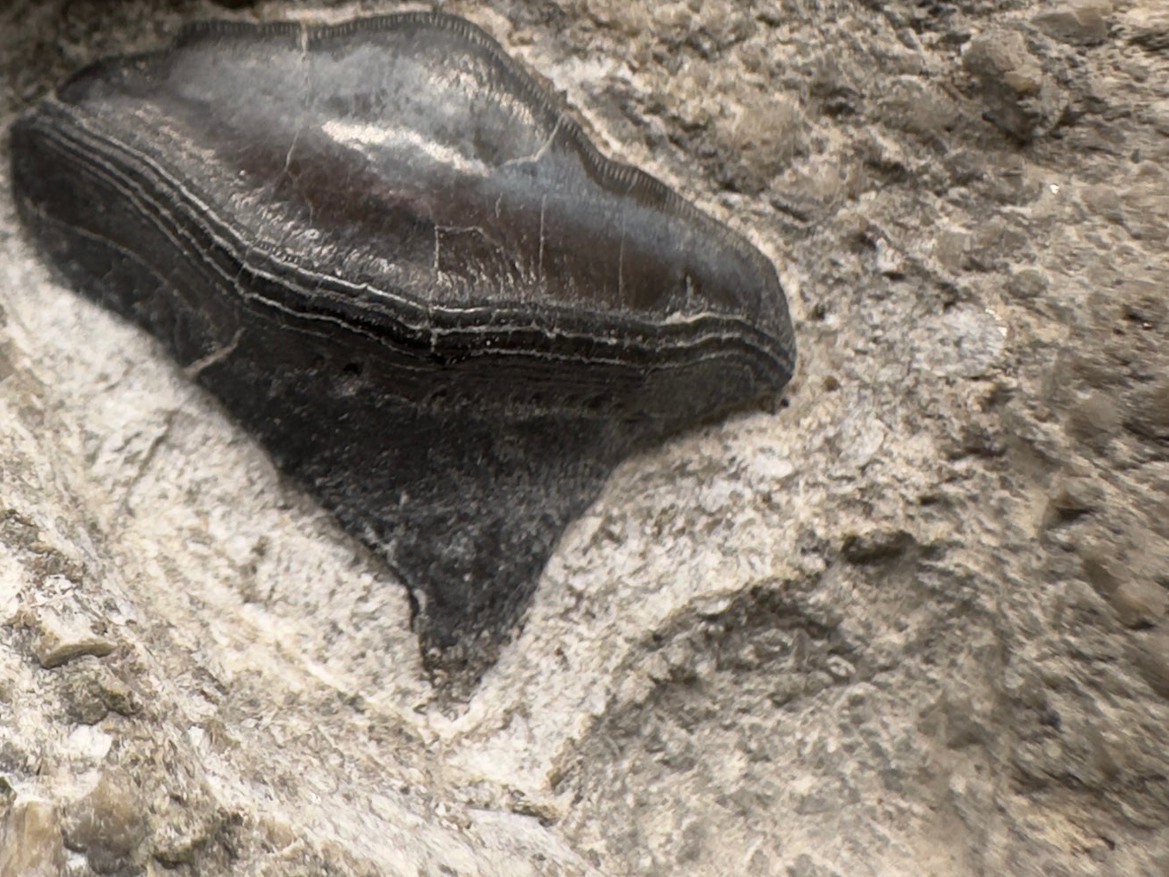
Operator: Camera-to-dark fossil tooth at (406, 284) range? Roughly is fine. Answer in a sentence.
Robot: Seen from the camera, the dark fossil tooth at (406, 284) lies at a depth of 8 cm.
